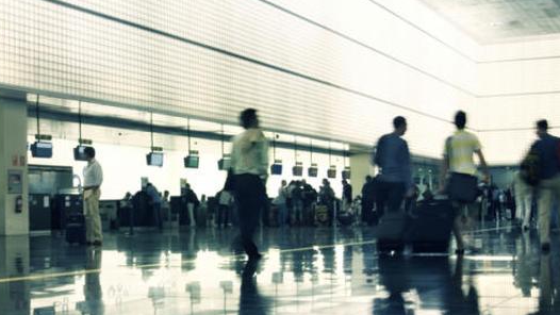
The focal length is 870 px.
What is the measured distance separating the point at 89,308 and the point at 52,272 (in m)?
3.18

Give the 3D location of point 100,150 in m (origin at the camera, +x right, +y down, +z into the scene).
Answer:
(-6.08, -0.24, 29.33)

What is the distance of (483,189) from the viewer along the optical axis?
29971mm

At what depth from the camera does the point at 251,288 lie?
22.2 ft

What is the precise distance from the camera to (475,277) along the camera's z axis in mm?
7527

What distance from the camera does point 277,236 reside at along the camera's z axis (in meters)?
18.8

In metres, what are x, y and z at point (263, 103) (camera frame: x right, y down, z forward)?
(-0.49, -1.58, 25.79)

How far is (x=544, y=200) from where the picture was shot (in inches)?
464

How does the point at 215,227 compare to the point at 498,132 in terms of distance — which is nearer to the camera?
the point at 215,227

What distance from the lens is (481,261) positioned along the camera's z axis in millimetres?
9521

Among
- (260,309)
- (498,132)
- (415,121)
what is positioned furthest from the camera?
(498,132)

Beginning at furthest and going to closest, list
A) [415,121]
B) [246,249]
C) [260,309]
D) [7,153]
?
[415,121] → [7,153] → [246,249] → [260,309]

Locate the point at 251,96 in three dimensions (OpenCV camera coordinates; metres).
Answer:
(-0.82, -1.75, 25.19)

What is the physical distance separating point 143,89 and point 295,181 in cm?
1025

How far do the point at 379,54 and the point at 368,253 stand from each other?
23352mm

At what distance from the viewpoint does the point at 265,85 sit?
2599 centimetres

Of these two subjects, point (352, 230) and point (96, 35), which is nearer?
point (96, 35)

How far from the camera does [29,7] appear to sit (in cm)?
1789

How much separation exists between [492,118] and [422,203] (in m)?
36.4

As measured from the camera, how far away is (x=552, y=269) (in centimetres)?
829

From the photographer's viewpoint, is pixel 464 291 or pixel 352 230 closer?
pixel 464 291

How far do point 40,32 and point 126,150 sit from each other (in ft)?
41.4

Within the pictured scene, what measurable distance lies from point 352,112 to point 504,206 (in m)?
8.81
